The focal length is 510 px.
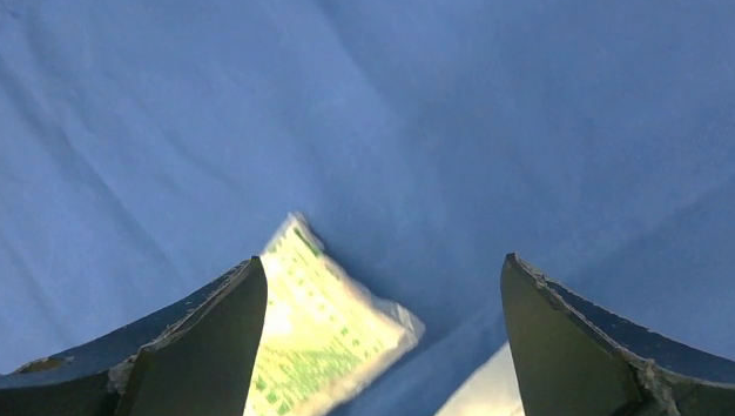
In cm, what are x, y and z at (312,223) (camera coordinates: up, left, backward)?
(-0.9, 2.9, -27.5)

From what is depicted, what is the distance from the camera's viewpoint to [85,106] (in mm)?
288

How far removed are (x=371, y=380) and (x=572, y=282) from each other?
11.8 cm

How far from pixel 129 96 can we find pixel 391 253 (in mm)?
168

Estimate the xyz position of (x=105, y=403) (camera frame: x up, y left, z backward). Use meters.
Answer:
(-0.025, 0.034, -0.066)

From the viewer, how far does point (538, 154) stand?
10.06 inches

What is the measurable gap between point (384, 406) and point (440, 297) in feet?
0.22

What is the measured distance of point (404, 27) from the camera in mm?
261

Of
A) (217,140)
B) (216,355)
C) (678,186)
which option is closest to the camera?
(216,355)

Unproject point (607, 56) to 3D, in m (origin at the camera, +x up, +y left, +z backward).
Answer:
(0.075, -0.120, -0.248)

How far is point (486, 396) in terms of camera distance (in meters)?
0.23

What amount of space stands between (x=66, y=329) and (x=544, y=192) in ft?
0.92

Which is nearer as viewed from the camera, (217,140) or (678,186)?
(678,186)

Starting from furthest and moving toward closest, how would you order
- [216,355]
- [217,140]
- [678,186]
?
1. [217,140]
2. [678,186]
3. [216,355]

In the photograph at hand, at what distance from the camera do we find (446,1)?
257 mm

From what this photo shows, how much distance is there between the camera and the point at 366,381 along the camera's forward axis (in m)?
0.26

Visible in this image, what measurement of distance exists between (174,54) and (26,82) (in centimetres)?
8.9

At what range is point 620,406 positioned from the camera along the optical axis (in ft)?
0.23

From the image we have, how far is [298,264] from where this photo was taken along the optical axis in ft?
0.83

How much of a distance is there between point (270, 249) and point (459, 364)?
11.7 cm

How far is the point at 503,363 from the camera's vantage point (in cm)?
23.4

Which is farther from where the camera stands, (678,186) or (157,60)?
(157,60)

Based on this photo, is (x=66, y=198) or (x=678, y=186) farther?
(x=66, y=198)
